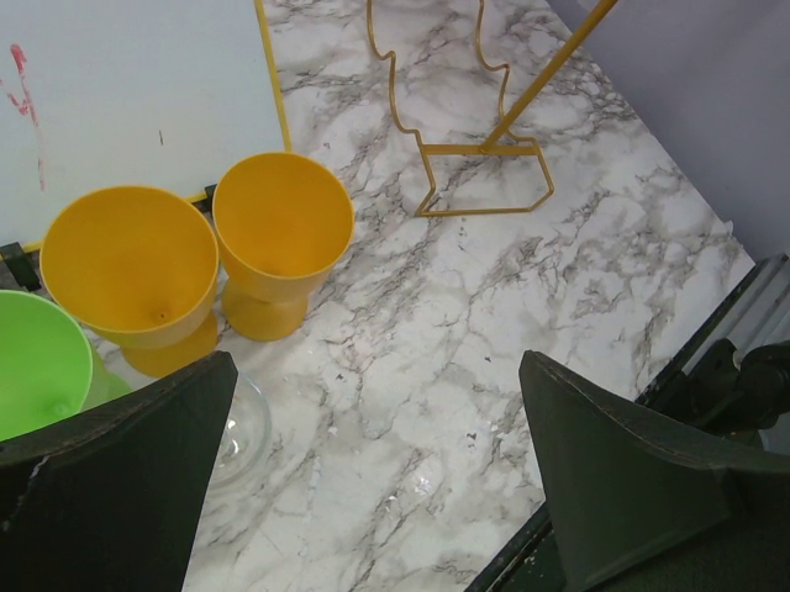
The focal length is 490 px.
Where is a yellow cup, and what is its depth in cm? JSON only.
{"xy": [284, 212], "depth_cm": 34.2}
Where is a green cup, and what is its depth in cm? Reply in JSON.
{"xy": [53, 375], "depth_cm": 29.6}
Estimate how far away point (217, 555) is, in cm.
36.0
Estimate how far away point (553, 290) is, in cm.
54.7
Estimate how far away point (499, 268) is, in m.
0.531
